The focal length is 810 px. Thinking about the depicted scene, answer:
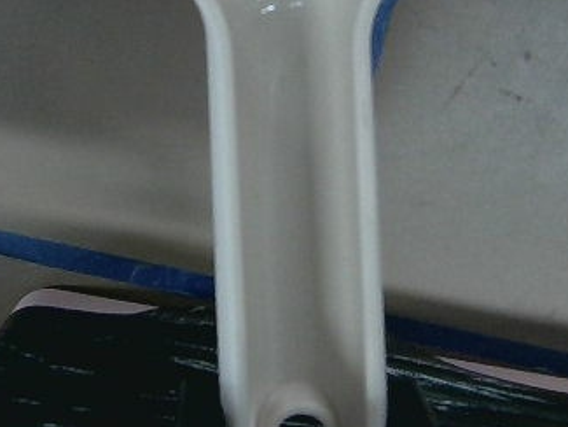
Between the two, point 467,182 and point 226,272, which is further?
point 467,182

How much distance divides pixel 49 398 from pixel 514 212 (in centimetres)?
17.0

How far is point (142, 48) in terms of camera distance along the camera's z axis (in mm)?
261

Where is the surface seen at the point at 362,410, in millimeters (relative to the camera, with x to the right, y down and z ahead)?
(14, 35, 150)

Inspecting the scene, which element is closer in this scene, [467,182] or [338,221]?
[338,221]

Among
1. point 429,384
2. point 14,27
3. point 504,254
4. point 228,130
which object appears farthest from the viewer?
point 504,254

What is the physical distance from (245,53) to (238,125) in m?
0.014

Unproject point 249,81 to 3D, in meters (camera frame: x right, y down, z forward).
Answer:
(-0.007, -0.025, 0.153)

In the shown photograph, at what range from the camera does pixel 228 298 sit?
0.152 m

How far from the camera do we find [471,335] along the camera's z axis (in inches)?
12.27

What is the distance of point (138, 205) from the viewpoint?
0.922ft

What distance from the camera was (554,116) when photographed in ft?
0.928

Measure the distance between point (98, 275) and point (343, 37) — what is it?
0.167 metres

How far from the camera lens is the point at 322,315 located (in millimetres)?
155

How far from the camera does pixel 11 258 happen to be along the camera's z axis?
284 millimetres

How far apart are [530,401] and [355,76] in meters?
0.179

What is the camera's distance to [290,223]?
15.6cm

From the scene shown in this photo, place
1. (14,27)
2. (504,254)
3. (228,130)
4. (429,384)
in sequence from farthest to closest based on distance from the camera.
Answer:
(504,254) → (429,384) → (14,27) → (228,130)

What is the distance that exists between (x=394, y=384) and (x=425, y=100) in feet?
0.456

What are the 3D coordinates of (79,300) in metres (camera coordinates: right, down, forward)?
(-0.072, 0.030, 0.284)

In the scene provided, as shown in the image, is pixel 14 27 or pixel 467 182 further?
pixel 467 182

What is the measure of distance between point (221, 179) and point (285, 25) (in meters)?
0.032

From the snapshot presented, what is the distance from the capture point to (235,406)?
14.8 centimetres
